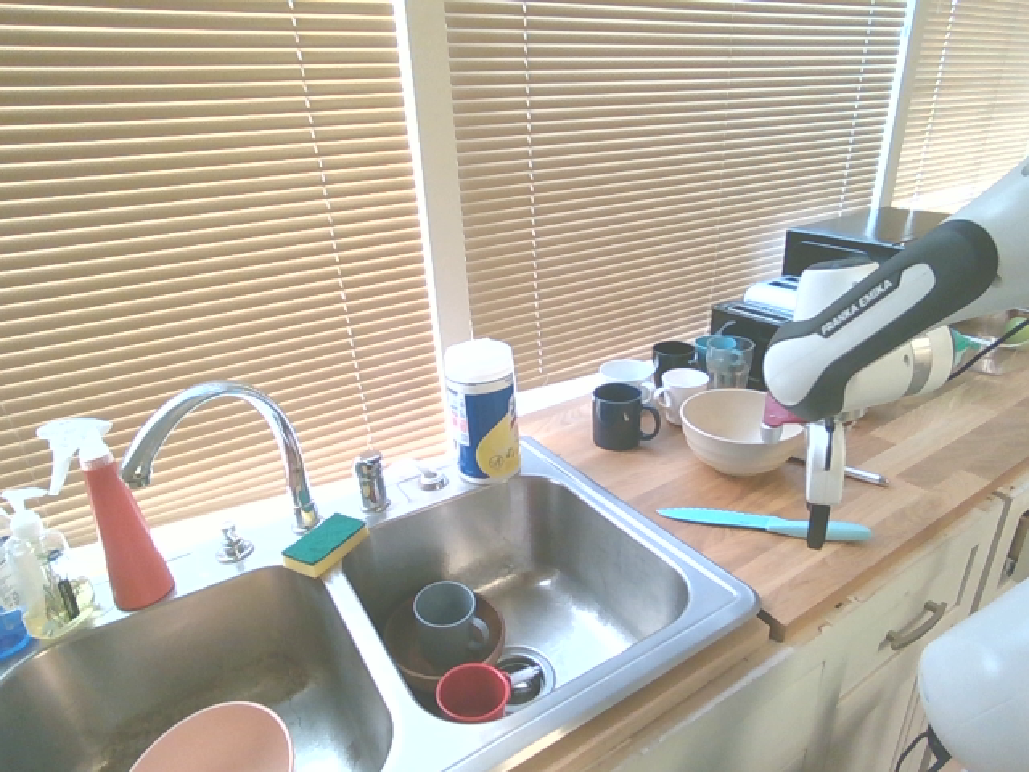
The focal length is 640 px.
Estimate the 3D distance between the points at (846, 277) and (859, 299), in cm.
15.4
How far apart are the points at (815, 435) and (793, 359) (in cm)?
15.2
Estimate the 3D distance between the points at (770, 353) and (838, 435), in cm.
15.3
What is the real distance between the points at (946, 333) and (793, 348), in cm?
14.5
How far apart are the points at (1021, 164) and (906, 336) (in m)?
0.135
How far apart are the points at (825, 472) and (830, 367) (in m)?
0.180
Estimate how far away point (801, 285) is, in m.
0.695
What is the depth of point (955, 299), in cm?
45.0
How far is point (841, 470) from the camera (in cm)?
68.0
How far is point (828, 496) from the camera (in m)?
0.694
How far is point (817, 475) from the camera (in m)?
0.691
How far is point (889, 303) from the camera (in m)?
0.493
